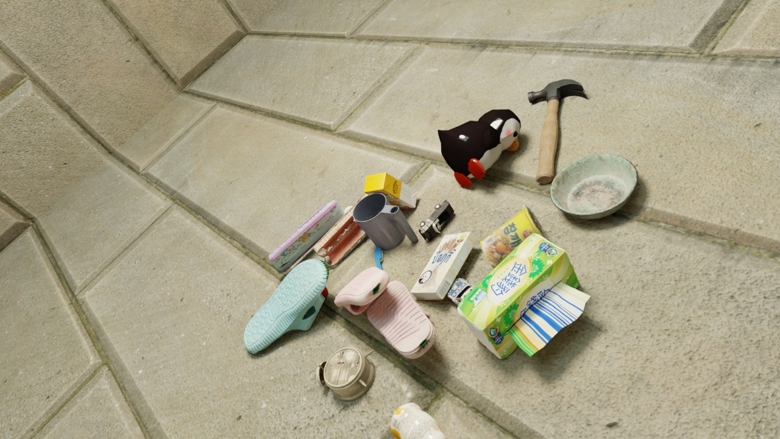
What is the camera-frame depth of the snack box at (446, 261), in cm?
109.7
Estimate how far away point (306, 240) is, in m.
1.34
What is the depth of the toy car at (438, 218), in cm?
119.5
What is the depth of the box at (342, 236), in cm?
128.5
